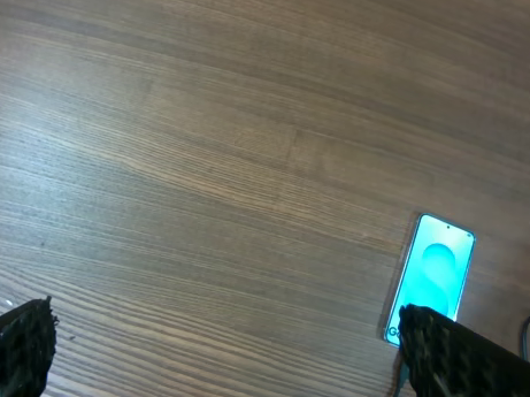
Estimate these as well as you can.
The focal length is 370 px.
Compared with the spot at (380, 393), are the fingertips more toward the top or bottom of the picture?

top

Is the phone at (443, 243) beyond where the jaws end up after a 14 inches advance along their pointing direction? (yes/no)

no

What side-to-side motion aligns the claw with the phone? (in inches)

right 9.1 inches

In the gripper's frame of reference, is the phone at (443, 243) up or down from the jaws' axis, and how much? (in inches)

down 6.3 inches

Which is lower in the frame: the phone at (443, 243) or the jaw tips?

the jaw tips

